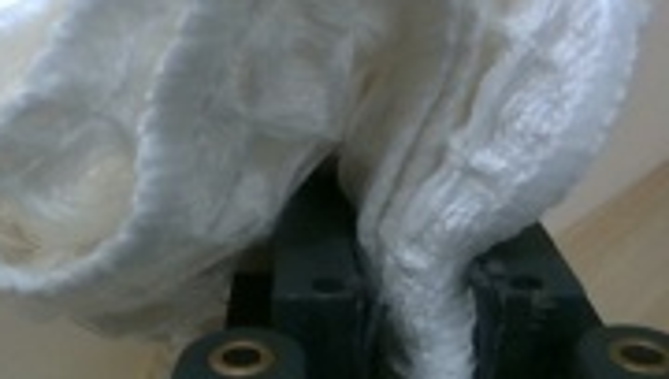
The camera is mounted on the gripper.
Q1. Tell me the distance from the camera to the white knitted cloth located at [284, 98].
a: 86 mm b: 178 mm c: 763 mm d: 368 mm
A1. a

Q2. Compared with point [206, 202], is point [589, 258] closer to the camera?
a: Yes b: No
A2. b

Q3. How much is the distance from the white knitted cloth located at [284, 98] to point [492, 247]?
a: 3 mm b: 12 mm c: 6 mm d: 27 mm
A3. d

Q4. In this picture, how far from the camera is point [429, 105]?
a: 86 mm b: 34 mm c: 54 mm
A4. a

